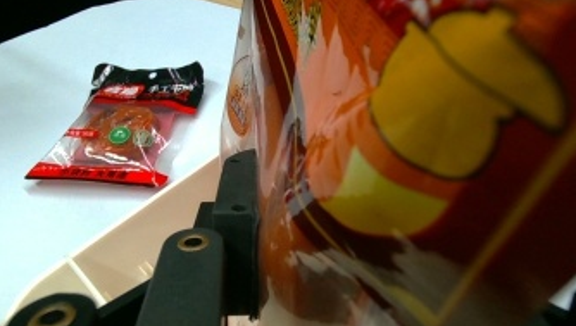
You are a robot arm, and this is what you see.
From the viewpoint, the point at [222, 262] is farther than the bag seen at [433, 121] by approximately 28 mm.
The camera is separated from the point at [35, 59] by 438 mm.
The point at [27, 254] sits 233 mm from the camera.
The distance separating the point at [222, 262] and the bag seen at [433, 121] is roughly 47 mm.
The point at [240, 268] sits 86 mm from the camera.
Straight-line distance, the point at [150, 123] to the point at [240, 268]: 248 mm.
